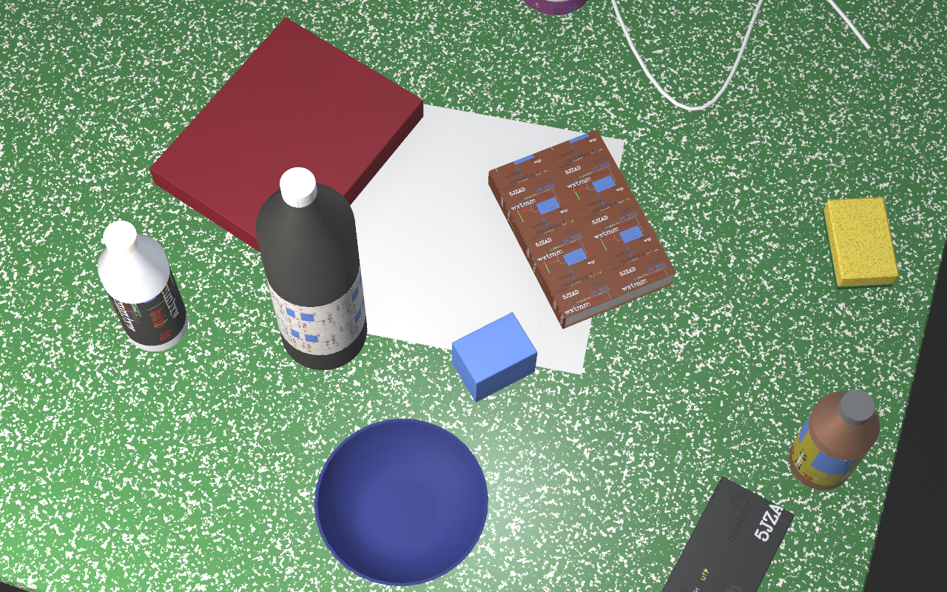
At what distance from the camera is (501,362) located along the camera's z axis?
4.951 feet

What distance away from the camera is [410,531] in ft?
4.880

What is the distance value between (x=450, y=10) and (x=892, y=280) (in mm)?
571

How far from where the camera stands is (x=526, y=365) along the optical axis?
1.530 m

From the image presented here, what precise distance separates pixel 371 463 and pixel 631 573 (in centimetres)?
27.2

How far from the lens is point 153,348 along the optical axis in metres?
1.557

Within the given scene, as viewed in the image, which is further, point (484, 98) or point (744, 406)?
point (484, 98)

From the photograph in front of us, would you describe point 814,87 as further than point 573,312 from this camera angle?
Yes

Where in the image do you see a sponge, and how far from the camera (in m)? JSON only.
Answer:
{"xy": [860, 243], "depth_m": 1.599}

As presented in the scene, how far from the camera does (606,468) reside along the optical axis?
4.992 ft

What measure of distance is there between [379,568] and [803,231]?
57.4cm

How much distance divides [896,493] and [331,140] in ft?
3.551

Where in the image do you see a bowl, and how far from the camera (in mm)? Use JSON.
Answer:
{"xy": [401, 502], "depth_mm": 1500}

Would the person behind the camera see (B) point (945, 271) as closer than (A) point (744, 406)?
No

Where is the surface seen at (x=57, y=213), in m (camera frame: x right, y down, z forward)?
(-0.439, -0.087, 1.629)

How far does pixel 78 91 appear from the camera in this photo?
66.63 inches

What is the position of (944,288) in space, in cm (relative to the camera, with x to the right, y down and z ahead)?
(72.8, -1.1, 238.8)

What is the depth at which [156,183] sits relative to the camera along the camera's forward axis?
164.1 cm

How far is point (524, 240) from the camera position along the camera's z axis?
1.595 meters
